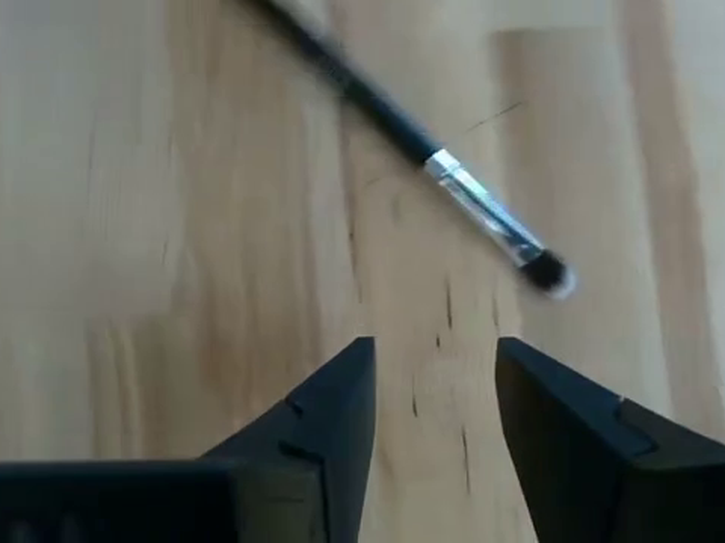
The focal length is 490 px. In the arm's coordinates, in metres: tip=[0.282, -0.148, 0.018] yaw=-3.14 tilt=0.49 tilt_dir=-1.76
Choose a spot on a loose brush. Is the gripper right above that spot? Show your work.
Loose brush: pixel (487, 219)
Spot straight below the gripper: (424, 351)
Gap right in the image ≈ 0.018 m
Gap up in the image ≈ 0.038 m
Image right, in the arm's axes = (cos(yaw), sin(yaw)) = (cos(-3.14), sin(-3.14)) = (-1.000, -0.002)
Image up, in the arm's axes = (-sin(yaw), cos(yaw)) = (0.002, -1.000)
Move = gap right * image right + gap up * image up = 0.018 * (-1.000, -0.002) + 0.038 * (0.002, -1.000) = (-0.018, -0.038) m
Goal = tip + move = (0.282, -0.148) + (-0.018, -0.038) = (0.264, -0.186) m
Length of the move = sqrt((-0.018)^2 + (-0.038)^2) = 0.042 m
Lined up (within 0.02 m)? 0.042 >= 0.02, so no
